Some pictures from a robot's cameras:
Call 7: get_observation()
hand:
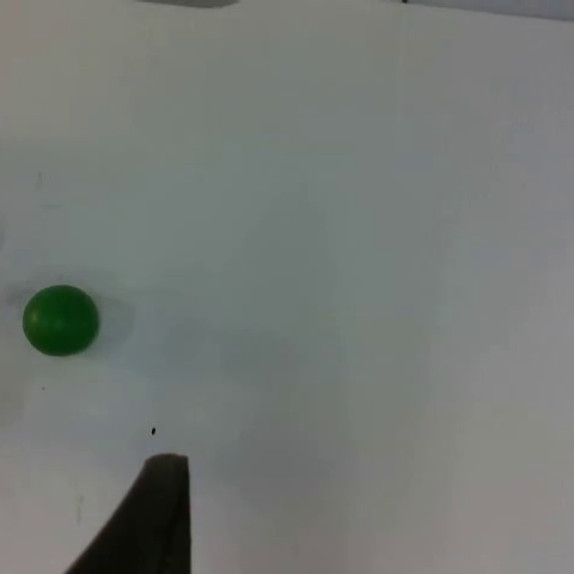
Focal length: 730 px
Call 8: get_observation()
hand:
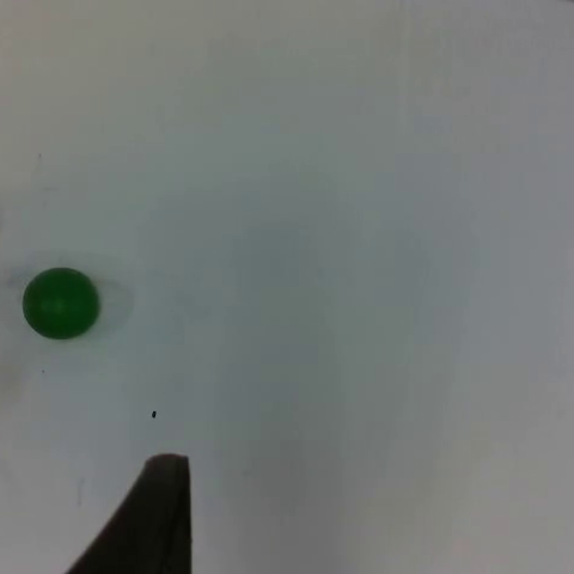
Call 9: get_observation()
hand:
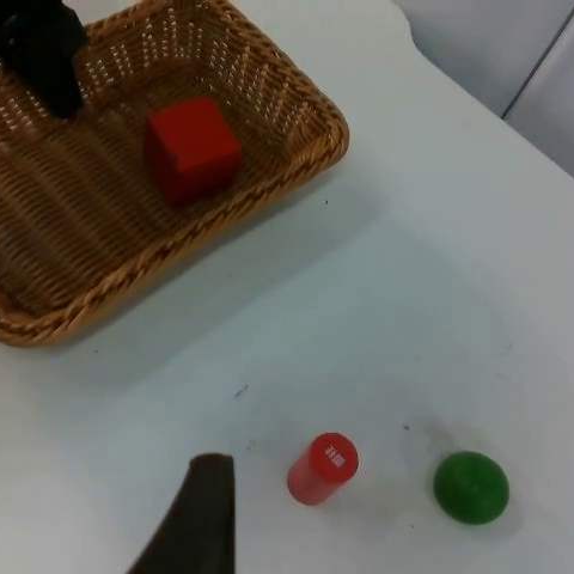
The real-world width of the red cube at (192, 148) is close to 6.4 cm.
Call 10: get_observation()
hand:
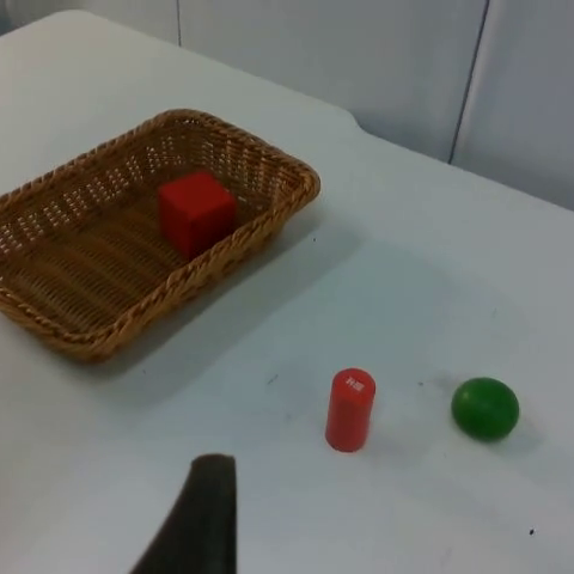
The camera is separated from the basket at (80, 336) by 50.8 cm.
